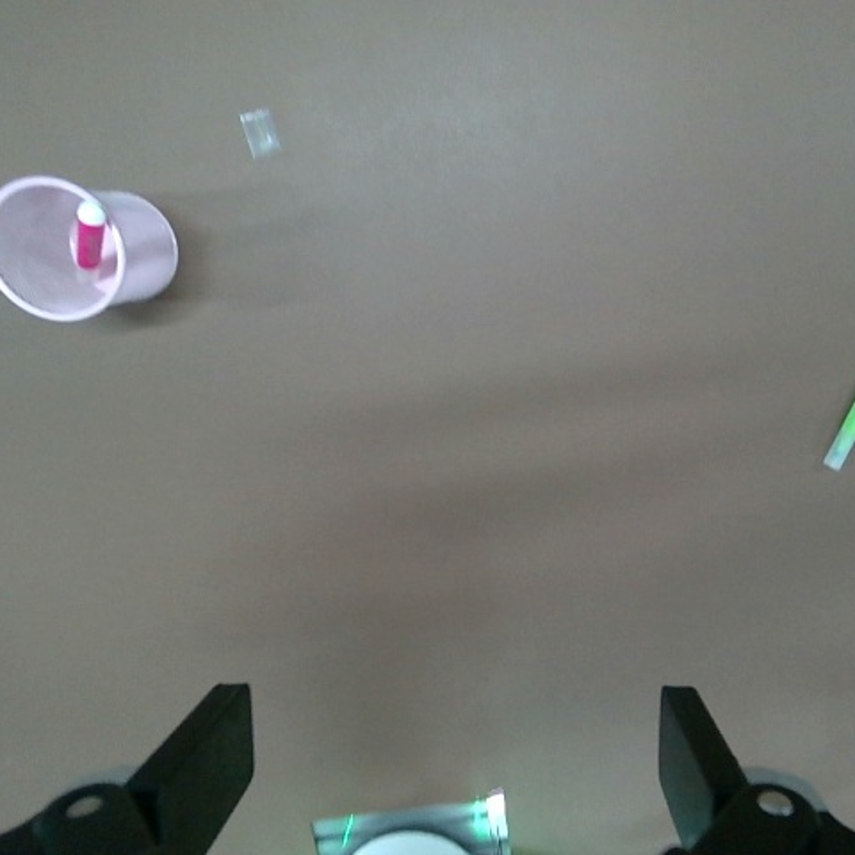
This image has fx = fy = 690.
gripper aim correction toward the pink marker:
25 centimeters to the left; 18 centimeters up
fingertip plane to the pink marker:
29 centimeters
